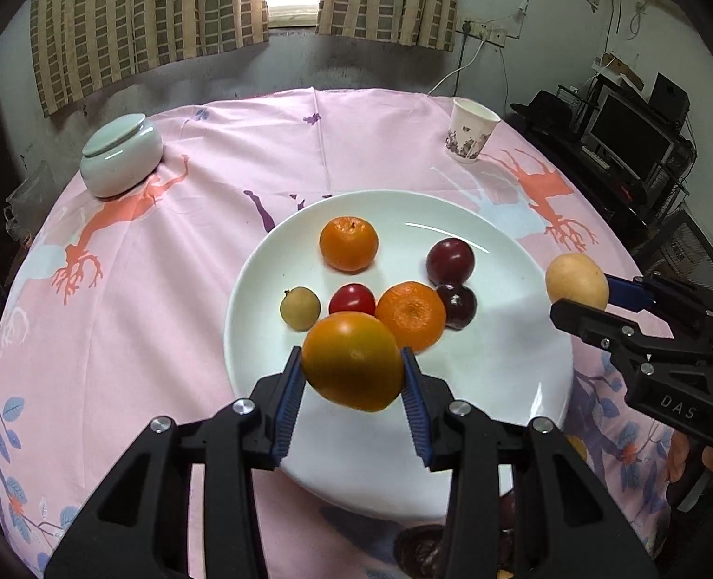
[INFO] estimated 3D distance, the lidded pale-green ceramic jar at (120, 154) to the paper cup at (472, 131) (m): 0.468
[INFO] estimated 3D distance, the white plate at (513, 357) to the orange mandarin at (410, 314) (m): 0.103
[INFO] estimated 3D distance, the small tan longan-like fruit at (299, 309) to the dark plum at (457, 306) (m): 0.109
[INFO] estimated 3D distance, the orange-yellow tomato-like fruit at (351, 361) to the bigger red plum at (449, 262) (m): 0.138
